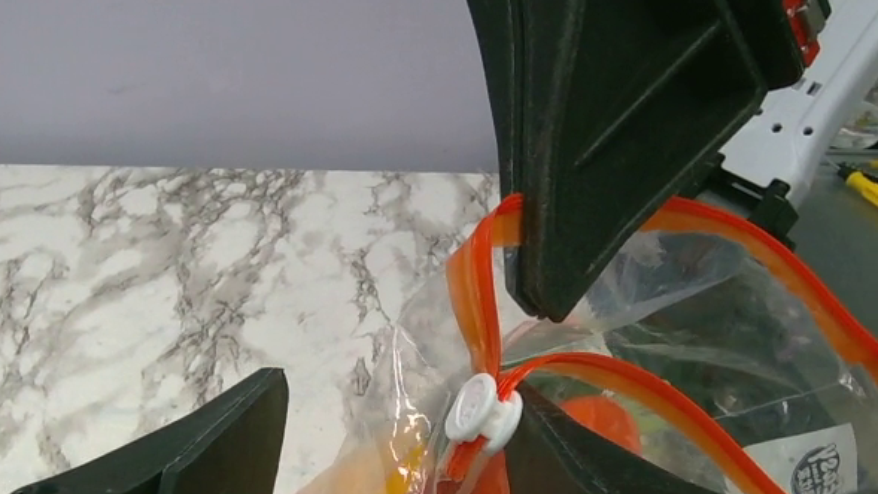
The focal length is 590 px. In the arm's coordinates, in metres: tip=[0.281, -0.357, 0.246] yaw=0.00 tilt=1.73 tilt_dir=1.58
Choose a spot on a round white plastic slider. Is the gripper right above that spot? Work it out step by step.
Round white plastic slider: pixel (477, 414)
Where the gripper would land: below the picture
Error right in the picture ≈ 0.019 m
Error up in the picture ≈ -0.022 m, after correcting for the viewing angle (in raw pixels, the point is above the landing spot)
Picture right, in the arm's axes = (cos(yaw), sin(yaw)) = (cos(0.00), sin(0.00)) = (1.000, 0.000)
Picture up, in the arm's axes = (-sin(yaw), cos(yaw)) = (0.000, 1.000)
Move = error right × picture right + error up × picture up = 0.019 × (1.000, 0.000) + (-0.022) × (0.000, 1.000) = (0.019, -0.022) m
New position = tip + move = (0.281, -0.357) + (0.019, -0.022) = (0.300, -0.379) m
Length of the move = √(0.019² + (-0.022)²) = 0.029 m
Lined up (within 0.02 m)? 0.029 ≥ 0.02, so no
